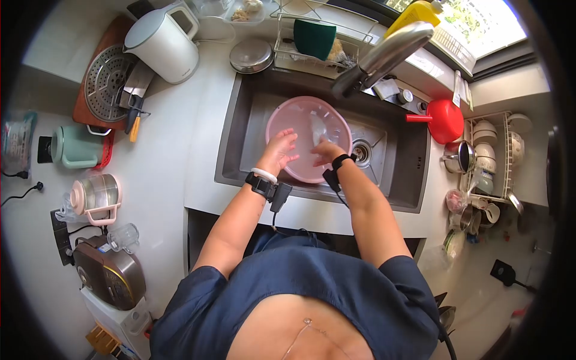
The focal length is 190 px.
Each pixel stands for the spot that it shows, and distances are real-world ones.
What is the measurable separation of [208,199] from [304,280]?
1.328 ft

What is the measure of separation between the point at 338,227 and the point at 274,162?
29.0cm

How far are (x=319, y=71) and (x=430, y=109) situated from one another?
1.531 ft

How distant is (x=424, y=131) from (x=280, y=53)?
0.607m

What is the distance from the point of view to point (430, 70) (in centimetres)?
52.6

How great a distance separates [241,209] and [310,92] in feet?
1.599

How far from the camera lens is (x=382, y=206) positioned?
31.6 centimetres

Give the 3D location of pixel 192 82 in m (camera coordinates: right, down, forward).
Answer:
(-0.291, -0.303, 0.502)

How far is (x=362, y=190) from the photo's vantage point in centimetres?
37.2

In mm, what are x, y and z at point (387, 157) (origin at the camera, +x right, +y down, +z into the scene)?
(491, -79, 744)

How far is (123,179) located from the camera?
1.761ft

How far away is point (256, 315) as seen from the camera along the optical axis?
0.165m

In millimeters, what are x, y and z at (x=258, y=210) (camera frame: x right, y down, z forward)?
(-47, 77, 391)

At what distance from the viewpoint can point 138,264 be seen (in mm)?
481

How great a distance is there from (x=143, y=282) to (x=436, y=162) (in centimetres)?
125.8

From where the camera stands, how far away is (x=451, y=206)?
1.708 ft

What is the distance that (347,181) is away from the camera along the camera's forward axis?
0.428m

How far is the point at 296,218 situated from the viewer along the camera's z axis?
0.541m
